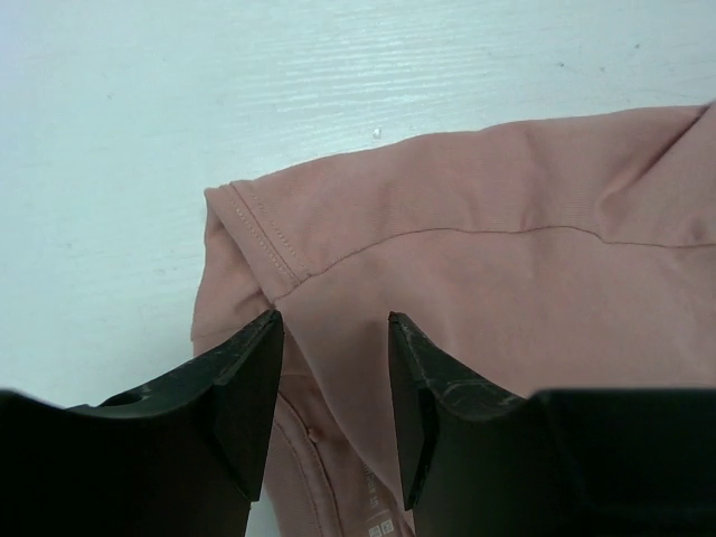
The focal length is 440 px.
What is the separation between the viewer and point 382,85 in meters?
0.20

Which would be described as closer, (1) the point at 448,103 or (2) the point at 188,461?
(2) the point at 188,461

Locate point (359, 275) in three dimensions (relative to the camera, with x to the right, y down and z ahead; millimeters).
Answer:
(4, 1, 166)

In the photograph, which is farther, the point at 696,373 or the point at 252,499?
the point at 696,373

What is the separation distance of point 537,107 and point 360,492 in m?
0.18

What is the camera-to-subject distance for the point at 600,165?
180 millimetres

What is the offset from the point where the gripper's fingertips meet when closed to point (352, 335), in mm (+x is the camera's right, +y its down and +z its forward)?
(7, 7, 16)

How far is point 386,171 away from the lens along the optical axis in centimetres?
17.3

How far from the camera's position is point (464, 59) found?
199 mm

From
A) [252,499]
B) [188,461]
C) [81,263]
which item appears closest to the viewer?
[188,461]

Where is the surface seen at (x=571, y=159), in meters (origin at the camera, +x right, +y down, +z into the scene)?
(0.091, -0.047, 0.179)

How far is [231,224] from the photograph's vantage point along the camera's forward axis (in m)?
0.17

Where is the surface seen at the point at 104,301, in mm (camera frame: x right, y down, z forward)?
(-106, 12, 189)

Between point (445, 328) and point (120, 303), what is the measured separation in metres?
0.14

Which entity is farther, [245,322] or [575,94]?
[575,94]

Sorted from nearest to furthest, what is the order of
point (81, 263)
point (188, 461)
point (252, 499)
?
point (188, 461), point (252, 499), point (81, 263)

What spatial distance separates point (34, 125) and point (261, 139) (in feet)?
0.33

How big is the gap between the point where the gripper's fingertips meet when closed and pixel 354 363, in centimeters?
2.4

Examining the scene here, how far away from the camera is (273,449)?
16.1 cm

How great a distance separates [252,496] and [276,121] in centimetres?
15.2

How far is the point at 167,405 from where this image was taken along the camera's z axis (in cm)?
7.1

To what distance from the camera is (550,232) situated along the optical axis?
17.5cm

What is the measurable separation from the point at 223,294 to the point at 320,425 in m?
0.06

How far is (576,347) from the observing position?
17.2 centimetres

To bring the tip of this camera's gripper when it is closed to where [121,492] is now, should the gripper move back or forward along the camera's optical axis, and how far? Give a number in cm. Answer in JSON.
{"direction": "back", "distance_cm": 9.8}

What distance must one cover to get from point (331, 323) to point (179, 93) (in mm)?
125

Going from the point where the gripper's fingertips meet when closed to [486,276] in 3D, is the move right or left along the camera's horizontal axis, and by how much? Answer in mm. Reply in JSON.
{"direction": "right", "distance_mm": 59}
